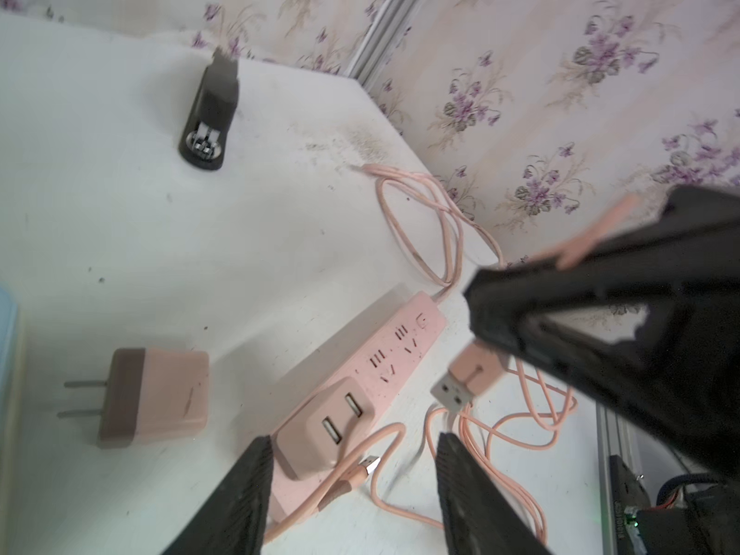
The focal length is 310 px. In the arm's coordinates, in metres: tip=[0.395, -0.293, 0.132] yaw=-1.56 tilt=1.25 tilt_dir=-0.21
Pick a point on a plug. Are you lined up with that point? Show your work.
Plug: at (157, 382)
Where the gripper would land if lowered straight down: (238, 502)
Gap right in the image ≈ -0.060 m
Gap up in the image ≈ 0.041 m
Image right, in the arm's axes = (cos(yaw), sin(yaw)) = (cos(-1.56), sin(-1.56)) = (0.011, -1.000)
Image up, in the arm's axes = (-sin(yaw), cos(yaw)) = (1.000, 0.011)
Move = gap right · image right + gap up · image up = -0.060 · (0.011, -1.000) + 0.041 · (1.000, 0.011) = (0.040, 0.060) m
Goal = tip + move = (0.395, -0.293) + (0.040, 0.060) = (0.435, -0.233) m
Length of the move = √(0.040² + 0.060²) = 0.072 m
Lined up (within 0.02 m)? 0.072 ≥ 0.02, so no
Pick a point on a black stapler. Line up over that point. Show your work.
Black stapler: at (204, 137)
Where the gripper would land if lowered straight down: (238, 502)
Gap right in the image ≈ -0.098 m
Gap up in the image ≈ 0.241 m
Image right, in the arm's axes = (cos(yaw), sin(yaw)) = (cos(-1.56), sin(-1.56)) = (0.011, -1.000)
Image up, in the arm's axes = (-sin(yaw), cos(yaw)) = (1.000, 0.011)
Move = gap right · image right + gap up · image up = -0.098 · (0.011, -1.000) + 0.241 · (1.000, 0.011) = (0.240, 0.101) m
Goal = tip + move = (0.395, -0.293) + (0.240, 0.101) = (0.635, -0.192) m
Length of the move = √(0.240² + 0.101²) = 0.260 m
Already lined up (within 0.02 m)? 0.260 ≥ 0.02, so no
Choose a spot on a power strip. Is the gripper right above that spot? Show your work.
Power strip: at (383, 363)
Where the gripper would land if lowered straight down: (238, 502)
Gap right in the image ≈ 0.086 m
Gap up in the image ≈ 0.089 m
Image right, in the arm's axes = (cos(yaw), sin(yaw)) = (cos(-1.56), sin(-1.56)) = (0.011, -1.000)
Image up, in the arm's axes = (-sin(yaw), cos(yaw)) = (1.000, 0.011)
Move = gap right · image right + gap up · image up = 0.086 · (0.011, -1.000) + 0.089 · (1.000, 0.011) = (0.090, -0.085) m
Goal = tip + move = (0.395, -0.293) + (0.090, -0.085) = (0.485, -0.378) m
Length of the move = √(0.090² + (-0.085)²) = 0.124 m
Lined up (within 0.02 m)? 0.124 ≥ 0.02, so no
